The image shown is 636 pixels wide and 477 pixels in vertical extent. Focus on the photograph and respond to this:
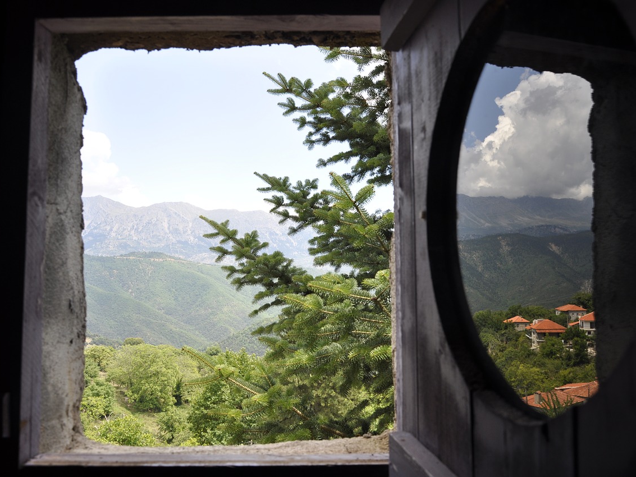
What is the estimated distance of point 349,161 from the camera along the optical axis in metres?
3.50

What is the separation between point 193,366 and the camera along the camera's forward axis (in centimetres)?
2051

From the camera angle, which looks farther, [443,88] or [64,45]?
[64,45]

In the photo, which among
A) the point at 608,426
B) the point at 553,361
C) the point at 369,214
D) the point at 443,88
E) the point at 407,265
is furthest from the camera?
the point at 369,214

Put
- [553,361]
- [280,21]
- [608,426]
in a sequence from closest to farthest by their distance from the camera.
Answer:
1. [608,426]
2. [280,21]
3. [553,361]

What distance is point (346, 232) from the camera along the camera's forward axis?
3.05 meters

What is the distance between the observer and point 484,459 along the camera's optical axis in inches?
25.6

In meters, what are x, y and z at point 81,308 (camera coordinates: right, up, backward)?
(-0.81, -0.24, -1.46)

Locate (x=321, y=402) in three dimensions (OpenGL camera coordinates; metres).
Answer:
(0.03, -1.45, -3.79)

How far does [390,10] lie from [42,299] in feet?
3.94

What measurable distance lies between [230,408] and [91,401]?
525 inches

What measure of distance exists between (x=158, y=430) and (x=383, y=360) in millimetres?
16803

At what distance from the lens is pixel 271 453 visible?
129 cm

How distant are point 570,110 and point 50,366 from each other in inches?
67.8

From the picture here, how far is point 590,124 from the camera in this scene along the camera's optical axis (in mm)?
1274

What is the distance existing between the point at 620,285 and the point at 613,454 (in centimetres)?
107

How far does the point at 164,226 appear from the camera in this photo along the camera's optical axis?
40.7 m

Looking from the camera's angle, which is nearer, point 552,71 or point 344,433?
point 552,71

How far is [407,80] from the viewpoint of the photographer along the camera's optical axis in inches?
40.3

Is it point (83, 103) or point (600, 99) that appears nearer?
point (600, 99)

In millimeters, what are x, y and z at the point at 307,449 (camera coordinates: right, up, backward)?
(-35, -700, -1416)

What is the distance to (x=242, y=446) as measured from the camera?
1.35m

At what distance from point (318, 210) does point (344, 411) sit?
2.09 m
